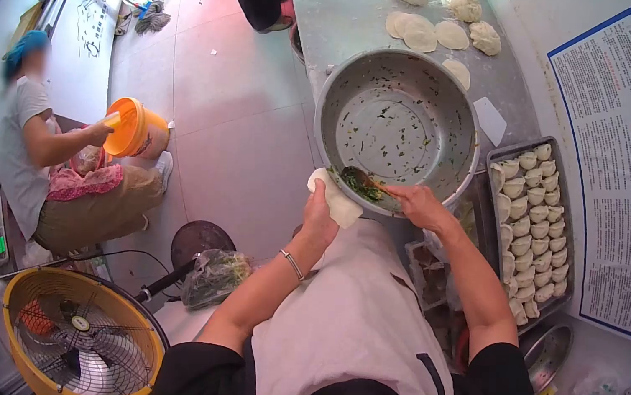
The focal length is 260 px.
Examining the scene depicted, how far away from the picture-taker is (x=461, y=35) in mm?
634

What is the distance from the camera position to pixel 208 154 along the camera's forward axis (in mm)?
1382

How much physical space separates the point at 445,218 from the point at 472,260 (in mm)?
89

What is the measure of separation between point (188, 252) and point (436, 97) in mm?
1361

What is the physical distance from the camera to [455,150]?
1.942ft

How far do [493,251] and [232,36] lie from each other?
1695mm

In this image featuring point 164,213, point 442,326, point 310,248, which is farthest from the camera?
point 164,213

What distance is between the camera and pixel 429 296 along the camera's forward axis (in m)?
1.13

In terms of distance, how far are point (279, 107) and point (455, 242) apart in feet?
4.33

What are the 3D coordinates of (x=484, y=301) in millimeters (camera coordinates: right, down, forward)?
(258, 165, 317)

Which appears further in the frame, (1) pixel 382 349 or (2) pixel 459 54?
(2) pixel 459 54

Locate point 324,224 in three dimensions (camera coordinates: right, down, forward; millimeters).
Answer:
(14, 47, 442)

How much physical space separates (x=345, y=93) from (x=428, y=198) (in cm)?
34.0

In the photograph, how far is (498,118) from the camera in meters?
0.64

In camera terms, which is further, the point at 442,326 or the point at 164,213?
the point at 164,213

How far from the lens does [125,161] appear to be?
1340 mm

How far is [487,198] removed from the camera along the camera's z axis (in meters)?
0.62

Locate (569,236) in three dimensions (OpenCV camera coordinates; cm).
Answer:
(86.7, 14.3, 55.7)

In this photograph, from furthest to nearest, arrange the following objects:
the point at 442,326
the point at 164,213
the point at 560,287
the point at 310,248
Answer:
the point at 164,213 > the point at 442,326 > the point at 560,287 > the point at 310,248

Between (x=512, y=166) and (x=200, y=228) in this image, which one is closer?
(x=512, y=166)

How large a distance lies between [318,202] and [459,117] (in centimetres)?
43.1

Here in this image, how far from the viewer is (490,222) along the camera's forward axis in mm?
624

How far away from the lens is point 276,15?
1246mm
